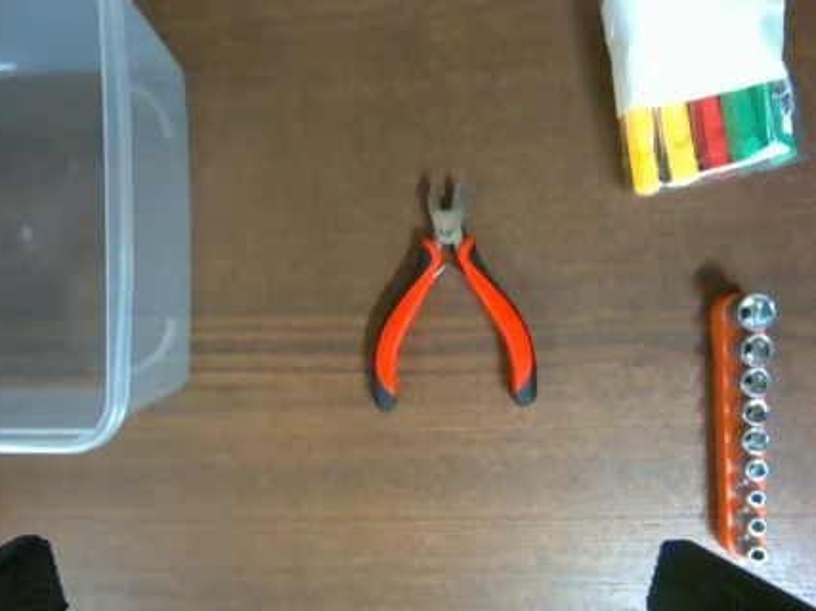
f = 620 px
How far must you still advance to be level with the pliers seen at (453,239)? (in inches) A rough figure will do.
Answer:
8 in.
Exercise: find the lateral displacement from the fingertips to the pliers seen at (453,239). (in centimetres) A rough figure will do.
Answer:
Right by 5 cm.
